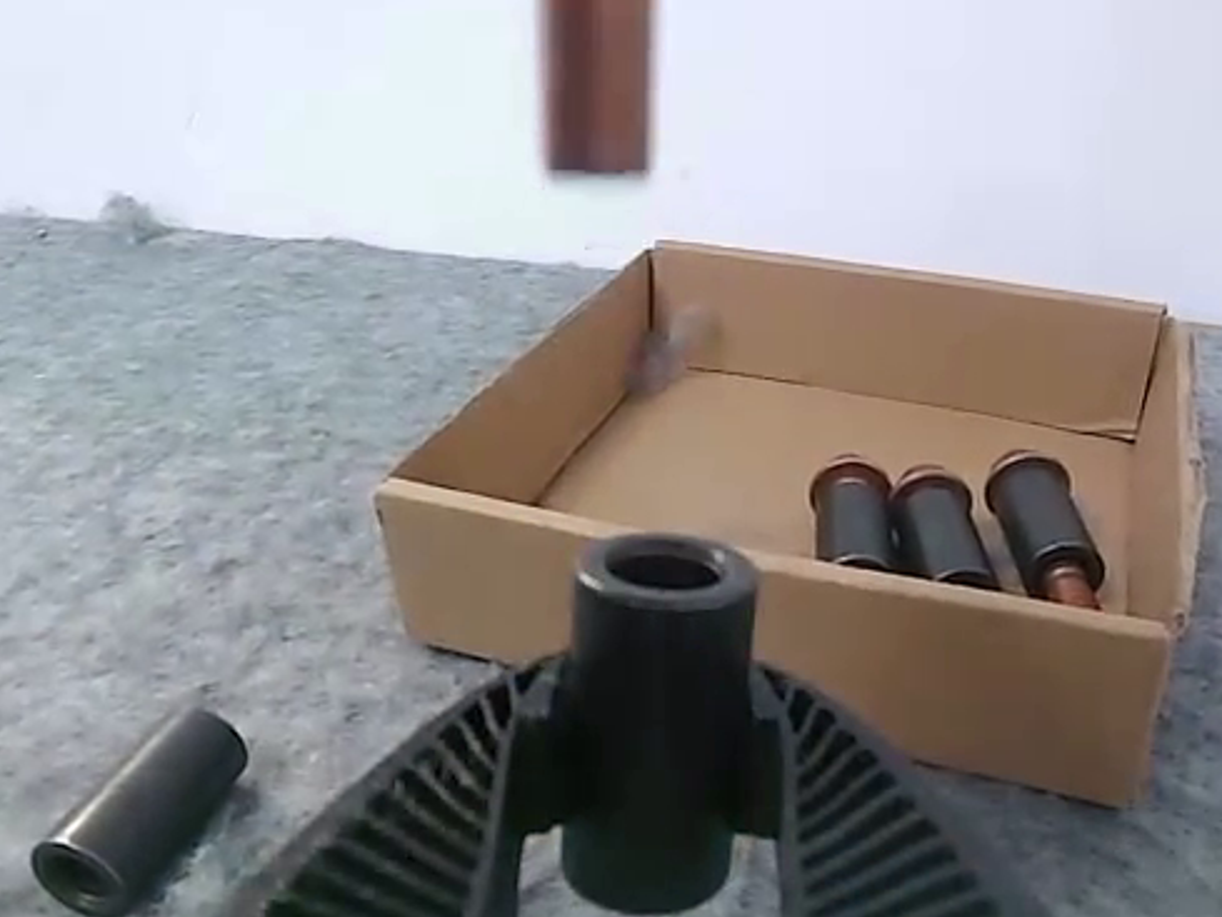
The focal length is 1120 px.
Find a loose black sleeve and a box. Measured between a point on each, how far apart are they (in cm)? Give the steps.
Loose black sleeve: at (146, 808), depth ≈ 20.0 cm
Box: at (905, 668), depth ≈ 21.3 cm
Offset in the image plane ≈ 13.8 cm
Depth offset = 21.3 − 20.0 = 1.3 cm
Distance = √(offset in the image plane² + depth offset²) = √(13.8² + 1.3²) = 13.9 cm
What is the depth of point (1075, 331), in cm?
31.8
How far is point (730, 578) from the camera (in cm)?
11.4
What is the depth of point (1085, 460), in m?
0.32
